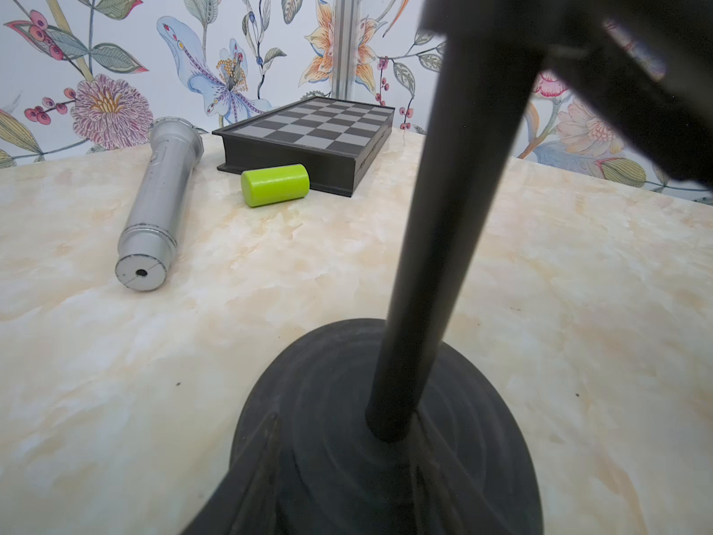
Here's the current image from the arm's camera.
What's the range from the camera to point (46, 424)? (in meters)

About 0.115 meters from the camera.

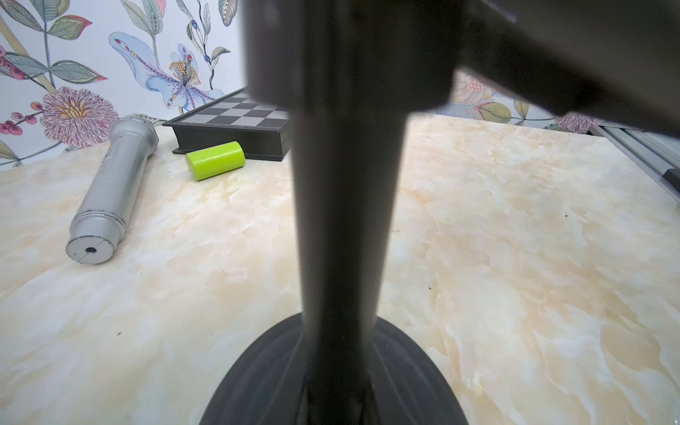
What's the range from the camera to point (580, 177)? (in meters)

About 0.296 meters from the camera.

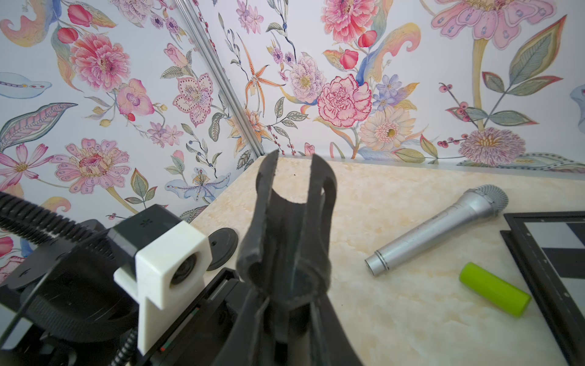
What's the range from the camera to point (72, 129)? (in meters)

About 0.523 meters from the camera.

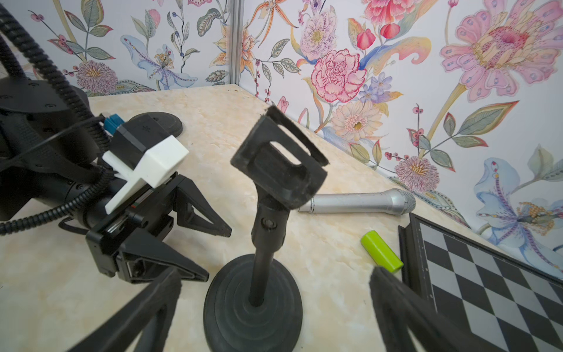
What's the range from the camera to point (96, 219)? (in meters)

About 0.188 meters from the camera.

